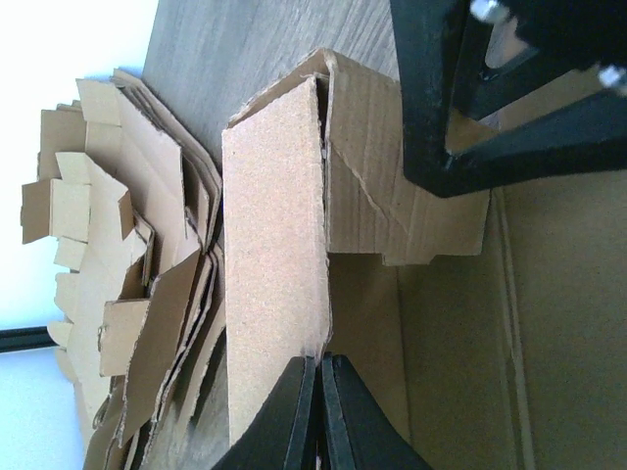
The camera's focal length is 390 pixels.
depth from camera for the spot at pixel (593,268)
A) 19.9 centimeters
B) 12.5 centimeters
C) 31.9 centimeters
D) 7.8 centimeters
B) 12.5 centimeters
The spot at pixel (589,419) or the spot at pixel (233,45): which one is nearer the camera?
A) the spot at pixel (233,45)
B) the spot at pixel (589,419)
B) the spot at pixel (589,419)
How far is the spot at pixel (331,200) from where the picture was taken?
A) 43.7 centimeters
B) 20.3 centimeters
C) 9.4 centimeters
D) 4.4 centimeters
C) 9.4 centimeters
